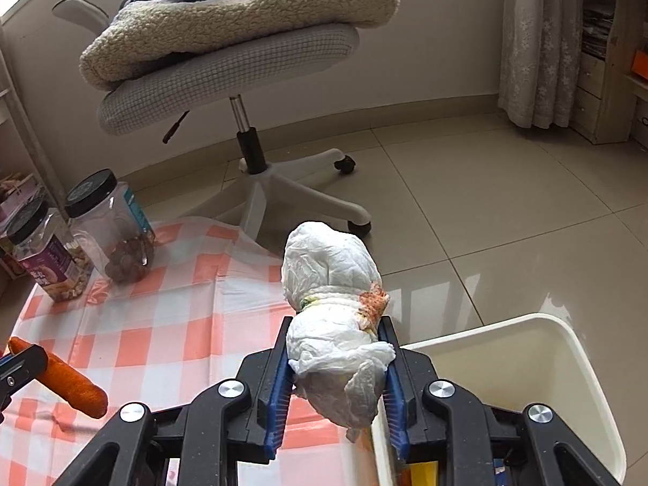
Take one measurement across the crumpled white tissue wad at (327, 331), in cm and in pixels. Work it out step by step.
Physical span ≈ 2.9 cm
Endpoints: (286, 336), (377, 327)
Apparent span = √((377 - 286)² + (336 - 327)²) = 91 px
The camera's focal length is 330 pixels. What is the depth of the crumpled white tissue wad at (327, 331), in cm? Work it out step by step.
Distance = focal length · physical span / apparent span = 330 · 2.9 / 91 = 10.5 cm
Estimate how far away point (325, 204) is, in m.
0.78
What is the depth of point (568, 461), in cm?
4.7
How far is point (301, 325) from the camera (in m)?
0.10
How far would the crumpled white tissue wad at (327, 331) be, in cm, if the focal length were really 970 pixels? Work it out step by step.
Distance = focal length · physical span / apparent span = 970 · 2.9 / 91 = 30.9 cm
